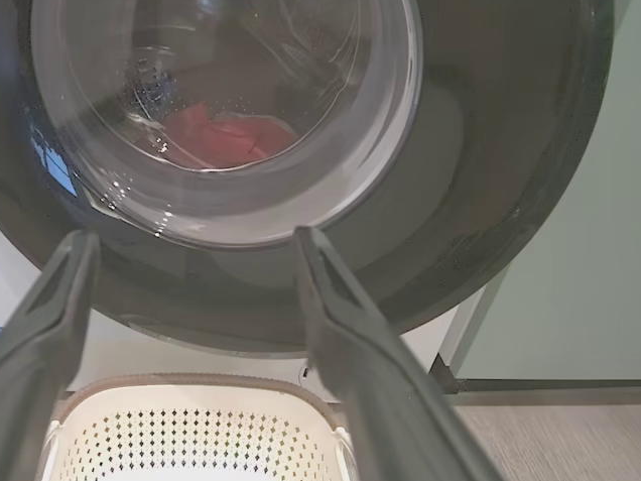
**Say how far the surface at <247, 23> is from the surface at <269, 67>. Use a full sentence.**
The actual distance between the surface at <247, 23> and the surface at <269, 67> is close to 43 millimeters.

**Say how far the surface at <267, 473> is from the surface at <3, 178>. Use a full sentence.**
The actual distance between the surface at <267, 473> and the surface at <3, 178> is close to 442 millimeters.

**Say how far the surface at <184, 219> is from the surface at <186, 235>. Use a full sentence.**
The actual distance between the surface at <184, 219> and the surface at <186, 235> is close to 17 millimeters.

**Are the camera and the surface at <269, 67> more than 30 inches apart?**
no

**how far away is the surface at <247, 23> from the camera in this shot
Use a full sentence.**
From where the picture was taken, the surface at <247, 23> is about 399 millimeters away.

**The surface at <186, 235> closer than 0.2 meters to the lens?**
no

